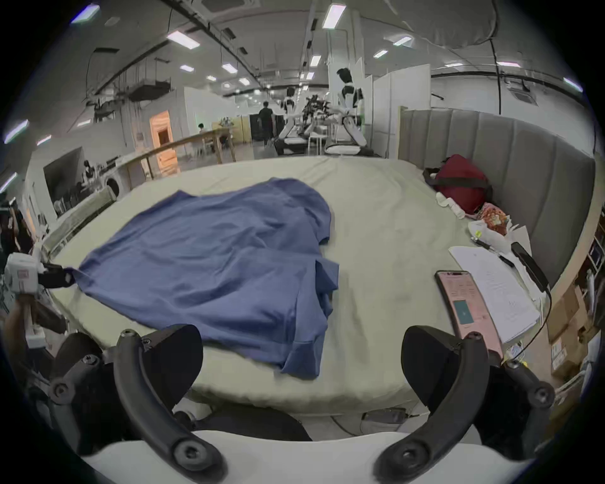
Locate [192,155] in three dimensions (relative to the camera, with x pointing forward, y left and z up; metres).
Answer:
(5.530, 4.255, 3.359)

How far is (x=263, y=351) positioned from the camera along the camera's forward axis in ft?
0.536

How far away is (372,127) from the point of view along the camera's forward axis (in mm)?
3155

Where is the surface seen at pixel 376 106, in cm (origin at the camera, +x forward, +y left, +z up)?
(280.6, -152.2, 279.9)

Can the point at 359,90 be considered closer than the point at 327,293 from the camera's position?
No

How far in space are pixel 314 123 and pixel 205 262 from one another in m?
5.146

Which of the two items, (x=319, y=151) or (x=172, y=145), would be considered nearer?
(x=172, y=145)

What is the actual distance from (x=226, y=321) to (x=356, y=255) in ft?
0.703

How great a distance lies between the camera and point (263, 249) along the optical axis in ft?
0.912

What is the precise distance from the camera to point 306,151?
3.572 m

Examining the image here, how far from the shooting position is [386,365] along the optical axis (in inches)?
5.67

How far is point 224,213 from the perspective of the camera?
15.92 inches

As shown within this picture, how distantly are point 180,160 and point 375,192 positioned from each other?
309.78 inches

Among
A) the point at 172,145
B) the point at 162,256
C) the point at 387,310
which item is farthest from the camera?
the point at 172,145

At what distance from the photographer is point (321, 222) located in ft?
1.152

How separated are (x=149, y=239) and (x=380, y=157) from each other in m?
3.795

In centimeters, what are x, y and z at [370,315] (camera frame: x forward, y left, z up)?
(19.5, -8.2, -8.8)

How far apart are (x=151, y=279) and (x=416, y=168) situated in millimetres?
1095

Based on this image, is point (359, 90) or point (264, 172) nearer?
point (264, 172)

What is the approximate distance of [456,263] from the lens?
0.244 m

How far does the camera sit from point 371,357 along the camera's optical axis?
15.3 cm

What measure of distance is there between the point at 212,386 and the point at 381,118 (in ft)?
13.176

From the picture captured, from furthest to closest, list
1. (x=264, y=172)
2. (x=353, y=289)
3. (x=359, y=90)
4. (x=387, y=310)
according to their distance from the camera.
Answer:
1. (x=359, y=90)
2. (x=264, y=172)
3. (x=353, y=289)
4. (x=387, y=310)
